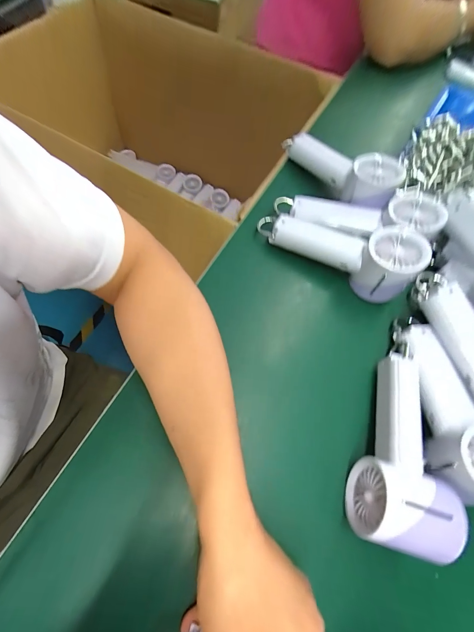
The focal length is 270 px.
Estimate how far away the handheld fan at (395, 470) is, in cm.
25.5
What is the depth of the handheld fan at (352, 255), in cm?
33.8
